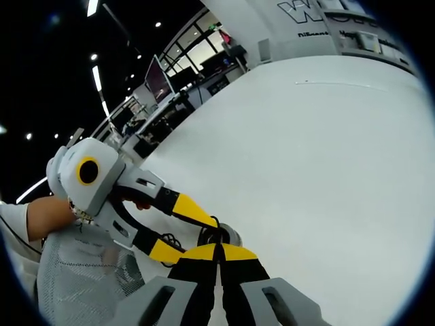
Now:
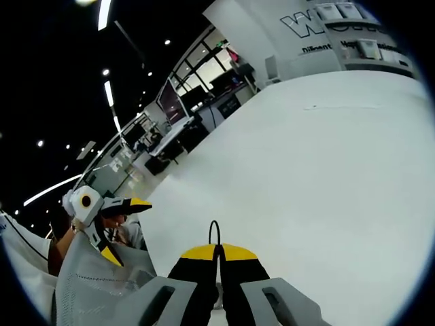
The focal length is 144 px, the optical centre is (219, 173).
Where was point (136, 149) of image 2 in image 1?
[124, 132]
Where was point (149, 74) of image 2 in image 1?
[139, 57]
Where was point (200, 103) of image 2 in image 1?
[190, 84]
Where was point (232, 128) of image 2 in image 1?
[220, 103]
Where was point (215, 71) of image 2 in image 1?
[206, 53]
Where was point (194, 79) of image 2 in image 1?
[185, 61]
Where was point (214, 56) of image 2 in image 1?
[206, 38]
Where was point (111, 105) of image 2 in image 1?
[99, 90]
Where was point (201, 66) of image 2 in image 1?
[192, 48]
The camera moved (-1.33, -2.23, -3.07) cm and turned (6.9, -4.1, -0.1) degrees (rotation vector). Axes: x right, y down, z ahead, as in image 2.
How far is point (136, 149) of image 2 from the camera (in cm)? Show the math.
Same point in image 1: (124, 132)
Lens distortion: too large to triangulate
Estimated depth ≈ 319.4 cm
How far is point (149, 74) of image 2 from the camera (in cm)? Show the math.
Same point in image 1: (139, 57)
Lens distortion: too large to triangulate
Estimated depth ≈ 295.9 cm
